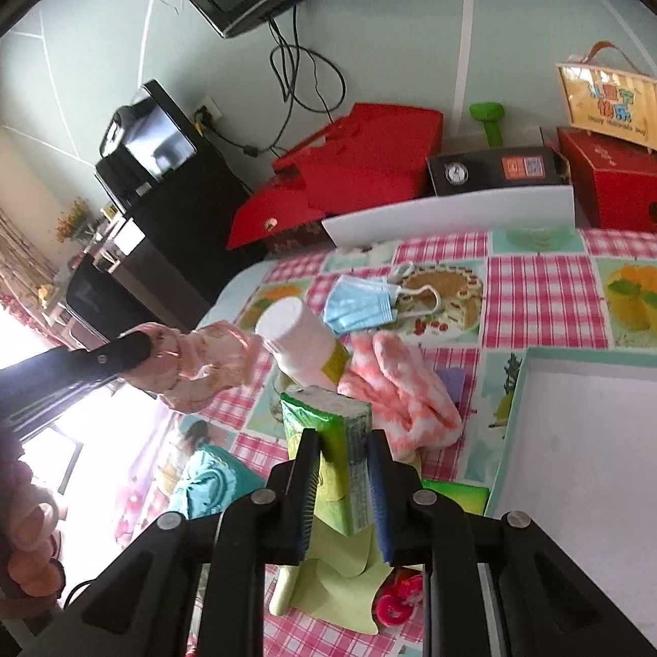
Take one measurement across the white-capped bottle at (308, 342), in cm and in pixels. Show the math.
Real size ~ 5.6 cm
Endpoints: (280, 370), (327, 325)
Size in pixels = sqrt((327 - 280)**2 + (370 - 325)**2) = 65 px
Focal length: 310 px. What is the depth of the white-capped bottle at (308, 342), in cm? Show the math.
Depth = focal length * real size / size in pixels = 310 * 5.6 / 65 = 26.7 cm
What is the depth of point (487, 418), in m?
0.222
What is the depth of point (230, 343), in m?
0.210
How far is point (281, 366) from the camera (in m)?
0.271
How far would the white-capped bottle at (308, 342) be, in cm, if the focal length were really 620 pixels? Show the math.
Depth = focal length * real size / size in pixels = 620 * 5.6 / 65 = 53.4 cm
